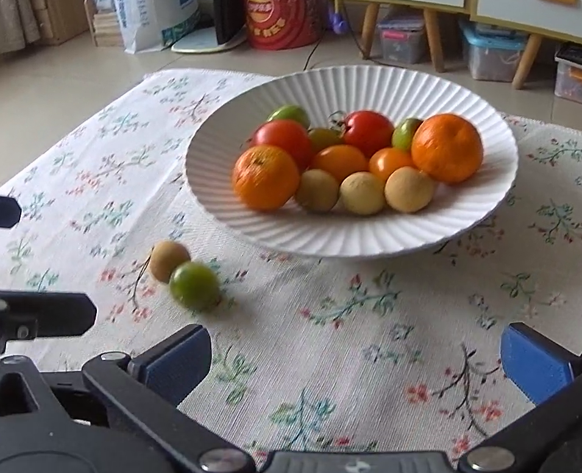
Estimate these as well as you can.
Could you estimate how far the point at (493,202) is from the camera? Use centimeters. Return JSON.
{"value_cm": 21.4}
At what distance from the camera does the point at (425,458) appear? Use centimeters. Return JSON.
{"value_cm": 5.7}
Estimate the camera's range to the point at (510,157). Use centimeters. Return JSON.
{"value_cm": 24.1}
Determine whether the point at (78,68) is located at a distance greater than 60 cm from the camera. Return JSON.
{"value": true}
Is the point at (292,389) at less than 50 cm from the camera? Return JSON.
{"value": true}
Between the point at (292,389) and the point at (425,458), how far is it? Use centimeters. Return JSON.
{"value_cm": 15.0}
